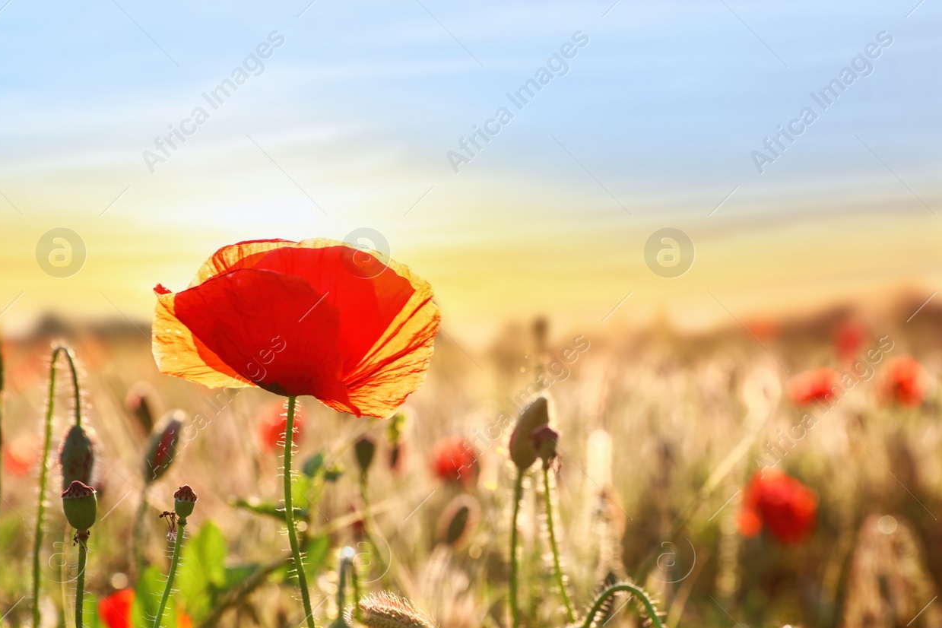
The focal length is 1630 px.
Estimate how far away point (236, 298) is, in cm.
32.9
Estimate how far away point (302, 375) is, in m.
0.341
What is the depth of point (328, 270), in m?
0.342
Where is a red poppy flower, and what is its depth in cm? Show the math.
Position in the image: (302, 325)
Edge pixels: (156, 312), (436, 332)
Size in the image = √((436 − 156)² + (332 − 312)²) = 281 px
Real size ≈ 5.9 cm
Distance = focal length × real size / size in the image = 1630 × 5.9 / 281 = 34.2 cm
